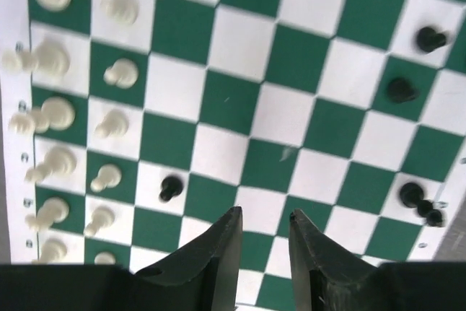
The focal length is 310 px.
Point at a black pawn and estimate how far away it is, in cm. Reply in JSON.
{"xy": [431, 40], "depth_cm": 18.9}
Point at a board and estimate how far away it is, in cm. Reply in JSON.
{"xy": [265, 118], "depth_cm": 21.2}
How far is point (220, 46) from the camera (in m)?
0.20
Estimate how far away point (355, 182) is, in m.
0.23
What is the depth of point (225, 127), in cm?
21.4
